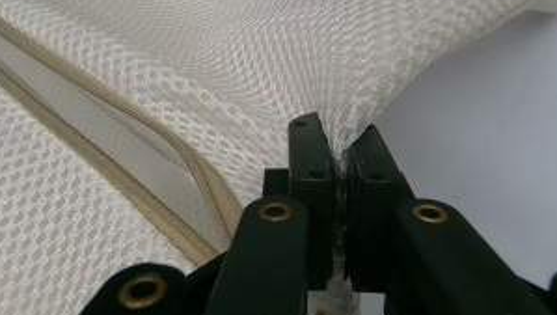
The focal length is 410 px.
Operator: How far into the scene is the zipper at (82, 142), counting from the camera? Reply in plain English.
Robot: 148 mm from the camera.
